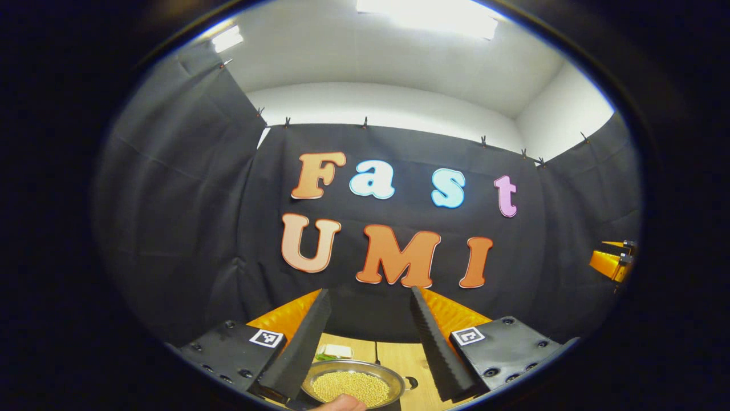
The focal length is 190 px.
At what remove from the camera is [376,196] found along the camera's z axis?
82.7cm

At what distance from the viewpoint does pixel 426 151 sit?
90.8 centimetres

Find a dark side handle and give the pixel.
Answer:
(411, 381)

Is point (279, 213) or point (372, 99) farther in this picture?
point (372, 99)

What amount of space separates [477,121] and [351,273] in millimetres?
2360

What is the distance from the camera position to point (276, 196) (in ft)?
2.848

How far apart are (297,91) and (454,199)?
263.7 cm

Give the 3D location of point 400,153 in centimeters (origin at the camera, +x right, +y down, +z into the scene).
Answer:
(19.2, -32.6, 91.5)

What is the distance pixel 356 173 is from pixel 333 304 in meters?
0.724

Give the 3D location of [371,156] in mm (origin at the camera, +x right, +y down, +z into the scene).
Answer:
(35, -305, 920)

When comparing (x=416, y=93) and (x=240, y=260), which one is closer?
(x=240, y=260)

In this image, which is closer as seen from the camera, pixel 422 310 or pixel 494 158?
pixel 422 310

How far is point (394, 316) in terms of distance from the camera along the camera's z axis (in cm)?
67.4

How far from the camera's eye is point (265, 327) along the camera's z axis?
2.87 inches

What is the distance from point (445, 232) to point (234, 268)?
1024mm

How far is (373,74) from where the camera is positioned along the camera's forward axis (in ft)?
5.812

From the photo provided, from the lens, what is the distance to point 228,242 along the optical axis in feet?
2.183

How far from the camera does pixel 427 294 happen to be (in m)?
0.127
